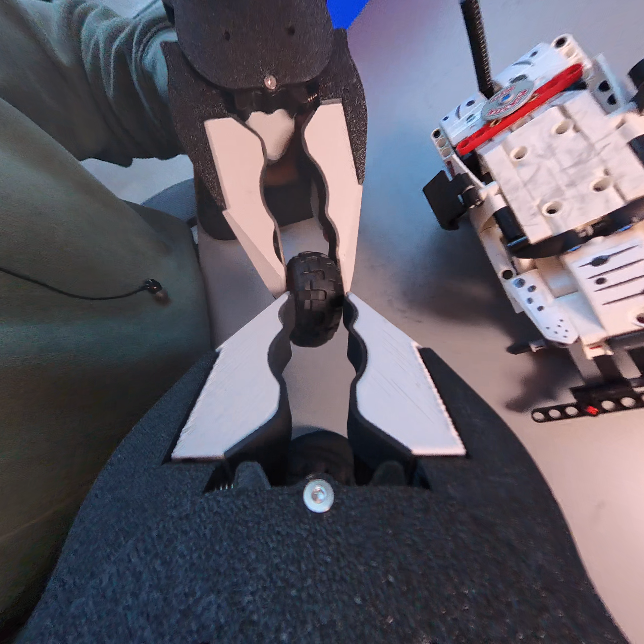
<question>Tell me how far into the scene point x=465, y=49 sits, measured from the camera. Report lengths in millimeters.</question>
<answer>254 mm</answer>
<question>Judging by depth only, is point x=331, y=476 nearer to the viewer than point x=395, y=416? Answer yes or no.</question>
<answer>No</answer>
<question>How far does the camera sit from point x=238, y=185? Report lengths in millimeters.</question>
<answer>137 mm</answer>
